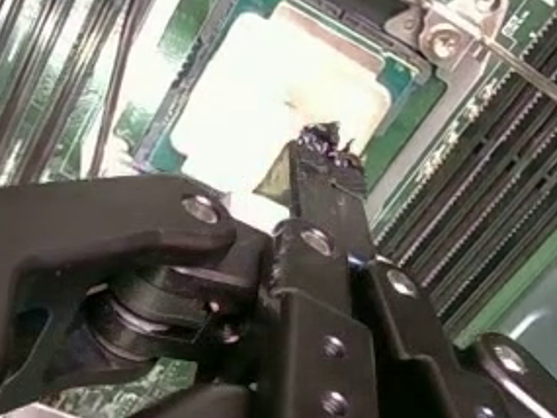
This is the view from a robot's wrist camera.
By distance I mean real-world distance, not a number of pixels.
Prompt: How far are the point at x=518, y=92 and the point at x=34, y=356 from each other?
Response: 134 mm.

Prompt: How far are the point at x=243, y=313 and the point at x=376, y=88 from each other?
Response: 83 mm.

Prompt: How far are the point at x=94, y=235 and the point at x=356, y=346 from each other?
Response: 36 mm.

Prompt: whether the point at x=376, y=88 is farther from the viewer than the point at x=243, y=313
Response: Yes.

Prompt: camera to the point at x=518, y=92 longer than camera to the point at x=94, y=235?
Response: Yes.

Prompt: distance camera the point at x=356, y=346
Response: 98 mm.

